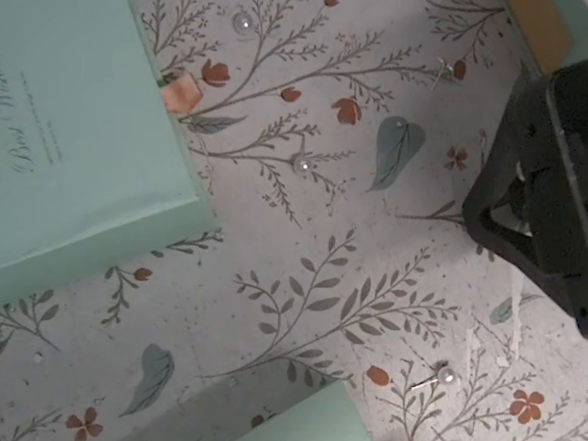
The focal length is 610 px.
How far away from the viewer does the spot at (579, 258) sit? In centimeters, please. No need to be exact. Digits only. 14
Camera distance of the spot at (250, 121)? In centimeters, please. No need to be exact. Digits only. 27
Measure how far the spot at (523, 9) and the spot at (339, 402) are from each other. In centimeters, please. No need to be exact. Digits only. 17
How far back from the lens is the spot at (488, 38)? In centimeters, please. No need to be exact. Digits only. 28
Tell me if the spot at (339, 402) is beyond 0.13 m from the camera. yes
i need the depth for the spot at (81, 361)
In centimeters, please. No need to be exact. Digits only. 25
